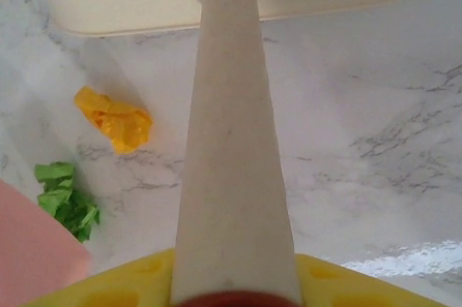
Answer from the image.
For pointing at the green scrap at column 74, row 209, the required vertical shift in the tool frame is down.
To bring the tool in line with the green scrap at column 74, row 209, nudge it left.
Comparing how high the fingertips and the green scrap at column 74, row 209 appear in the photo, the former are lower.
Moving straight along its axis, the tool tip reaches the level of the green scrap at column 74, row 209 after 171 mm.
